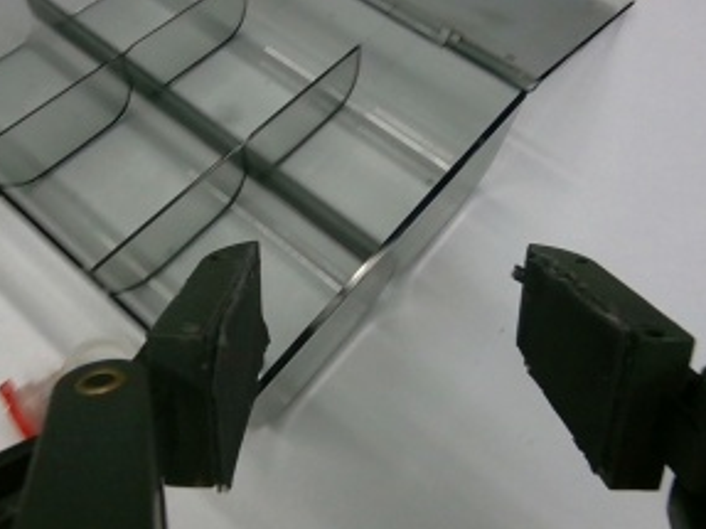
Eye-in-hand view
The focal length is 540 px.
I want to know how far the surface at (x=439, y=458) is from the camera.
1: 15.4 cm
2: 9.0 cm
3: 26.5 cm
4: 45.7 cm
1
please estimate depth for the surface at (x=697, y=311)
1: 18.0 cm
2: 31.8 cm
1
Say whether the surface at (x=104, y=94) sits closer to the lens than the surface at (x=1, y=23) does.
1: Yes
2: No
1
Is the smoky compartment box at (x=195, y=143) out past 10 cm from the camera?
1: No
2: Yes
2
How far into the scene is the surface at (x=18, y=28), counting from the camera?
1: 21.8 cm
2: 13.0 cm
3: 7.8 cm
1
